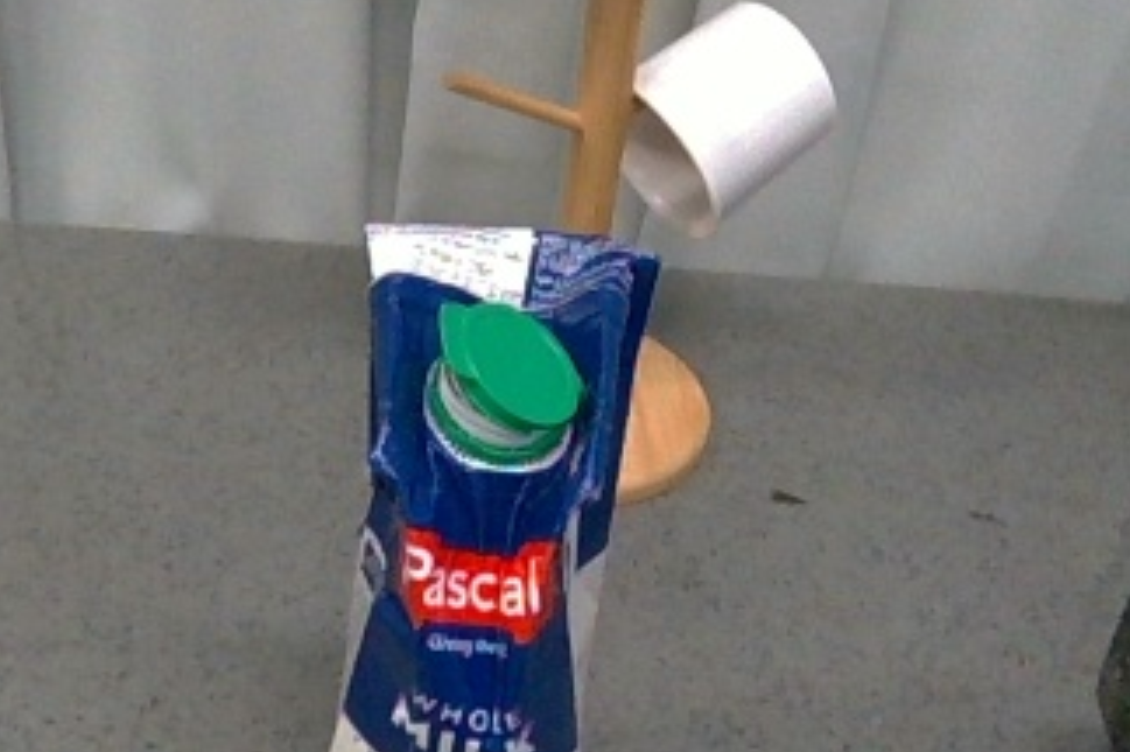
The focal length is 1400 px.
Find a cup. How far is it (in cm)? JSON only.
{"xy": [736, 99], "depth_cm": 51.3}
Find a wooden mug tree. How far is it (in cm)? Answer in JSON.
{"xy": [673, 421], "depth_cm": 58.5}
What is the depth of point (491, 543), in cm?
27.9
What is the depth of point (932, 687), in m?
0.481
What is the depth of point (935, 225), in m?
0.703
